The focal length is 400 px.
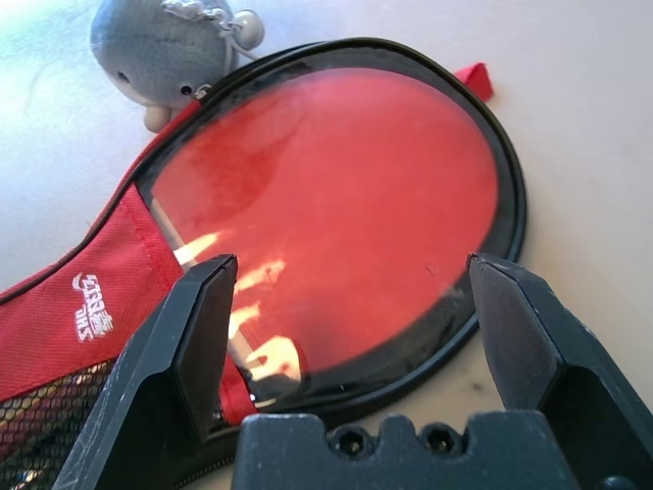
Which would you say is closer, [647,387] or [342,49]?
[647,387]

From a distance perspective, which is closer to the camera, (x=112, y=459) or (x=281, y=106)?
(x=112, y=459)

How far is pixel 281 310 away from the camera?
176 millimetres

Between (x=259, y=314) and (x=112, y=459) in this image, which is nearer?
(x=112, y=459)

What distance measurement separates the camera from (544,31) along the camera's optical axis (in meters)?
0.249

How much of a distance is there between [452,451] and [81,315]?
174mm

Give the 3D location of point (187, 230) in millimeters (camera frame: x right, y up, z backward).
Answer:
(-66, 7, -199)

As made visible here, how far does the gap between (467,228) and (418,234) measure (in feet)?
0.072

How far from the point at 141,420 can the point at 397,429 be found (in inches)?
1.83

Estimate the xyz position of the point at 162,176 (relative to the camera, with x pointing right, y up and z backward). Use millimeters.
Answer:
(-84, 37, -214)

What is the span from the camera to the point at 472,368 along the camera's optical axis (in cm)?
16.9

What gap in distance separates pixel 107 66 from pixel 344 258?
170 mm

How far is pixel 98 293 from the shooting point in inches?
7.15

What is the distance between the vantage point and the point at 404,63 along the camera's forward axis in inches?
8.66

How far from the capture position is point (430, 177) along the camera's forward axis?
0.639 feet

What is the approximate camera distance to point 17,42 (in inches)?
12.91

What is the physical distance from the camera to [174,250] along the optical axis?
7.65 inches

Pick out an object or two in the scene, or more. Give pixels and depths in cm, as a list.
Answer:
- ping-pong paddle [337,205]: 19.5 cm
